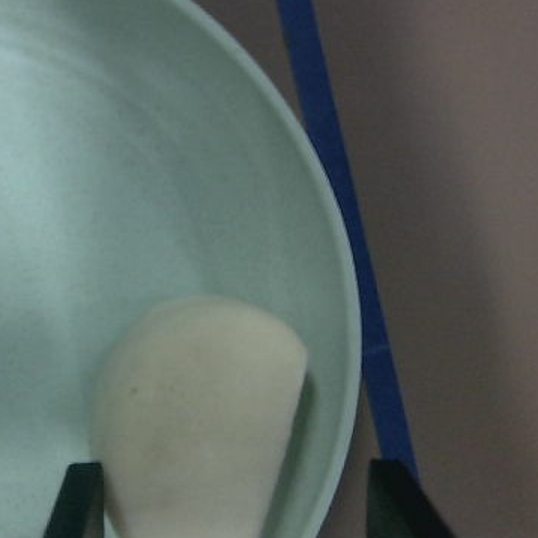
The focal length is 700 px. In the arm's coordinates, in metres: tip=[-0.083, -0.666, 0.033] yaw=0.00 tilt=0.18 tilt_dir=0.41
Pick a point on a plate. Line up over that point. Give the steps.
Plate: at (11, 148)
Going straight down, the gripper lands at: (233, 496)
Offset right in the picture ≈ -0.051 m
Offset up in the picture ≈ 0.082 m
Picture right, in the arm's axes = (cos(yaw), sin(yaw)) = (cos(0.00), sin(0.00)) = (1.000, 0.000)
Picture up, in the arm's axes = (-sin(yaw), cos(yaw)) = (0.000, 1.000)
Move = offset right · picture right + offset up · picture up = -0.051 · (1.000, 0.000) + 0.082 · (0.000, 1.000) = (-0.051, 0.082) m
Goal = tip + move = (-0.083, -0.666) + (-0.051, 0.082) = (-0.134, -0.584) m
Distance to move = √((-0.051)² + 0.082²) = 0.097 m
Lined up before the move (within 0.02 m)? 0.097 ≥ 0.02, so no
